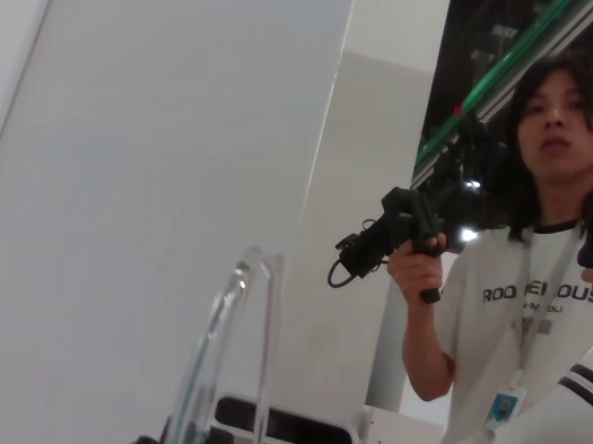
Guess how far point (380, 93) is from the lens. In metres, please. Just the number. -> 2.057
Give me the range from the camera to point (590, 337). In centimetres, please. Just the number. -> 102.7
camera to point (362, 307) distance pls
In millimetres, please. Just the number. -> 1943
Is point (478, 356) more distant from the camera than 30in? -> yes
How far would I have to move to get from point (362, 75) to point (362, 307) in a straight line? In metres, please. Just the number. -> 0.696
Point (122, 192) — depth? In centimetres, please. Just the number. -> 86.6
